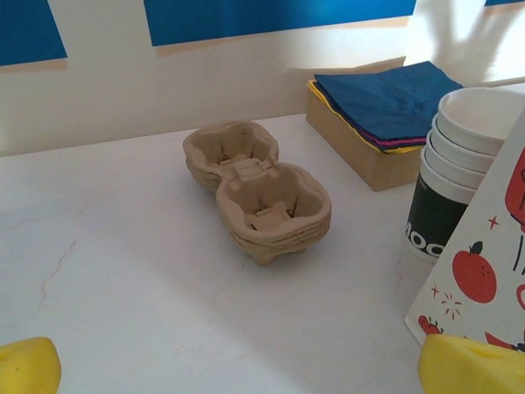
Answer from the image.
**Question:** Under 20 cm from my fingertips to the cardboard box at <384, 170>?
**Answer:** Nope.

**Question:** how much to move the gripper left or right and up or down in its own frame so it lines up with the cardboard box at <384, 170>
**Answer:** 18.5 cm right / 6.5 cm down.

